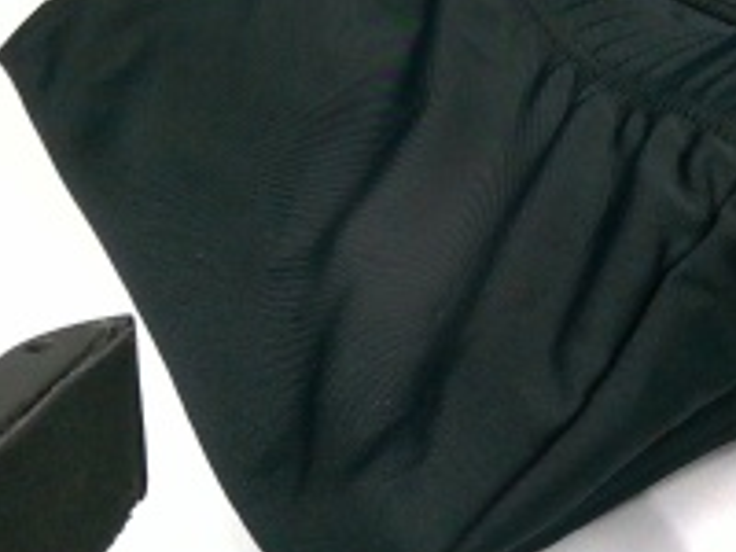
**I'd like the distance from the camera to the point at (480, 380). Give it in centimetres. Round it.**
about 12 centimetres

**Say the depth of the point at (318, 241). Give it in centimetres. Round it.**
about 16 centimetres

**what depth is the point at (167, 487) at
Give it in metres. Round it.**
about 0.16 metres

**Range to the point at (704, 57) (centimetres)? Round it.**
about 15 centimetres

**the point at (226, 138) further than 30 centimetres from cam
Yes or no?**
no

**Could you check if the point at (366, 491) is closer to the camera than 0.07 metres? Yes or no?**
no

